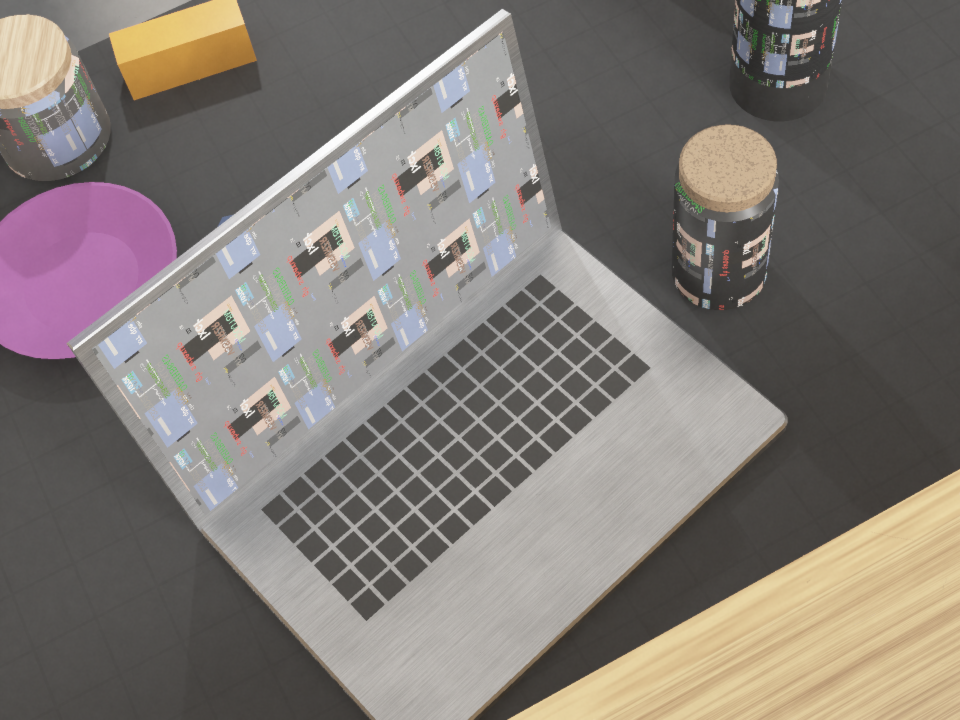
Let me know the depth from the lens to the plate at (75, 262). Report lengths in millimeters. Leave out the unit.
1150
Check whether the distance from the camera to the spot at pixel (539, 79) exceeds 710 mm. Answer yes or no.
yes
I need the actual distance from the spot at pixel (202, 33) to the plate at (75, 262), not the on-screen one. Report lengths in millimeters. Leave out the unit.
211
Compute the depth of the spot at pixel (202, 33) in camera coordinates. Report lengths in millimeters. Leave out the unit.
1199
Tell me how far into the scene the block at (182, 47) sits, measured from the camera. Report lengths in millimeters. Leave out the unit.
1199
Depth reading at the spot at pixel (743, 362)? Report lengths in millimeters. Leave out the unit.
1058
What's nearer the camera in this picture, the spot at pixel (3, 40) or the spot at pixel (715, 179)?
spot at pixel (715, 179)
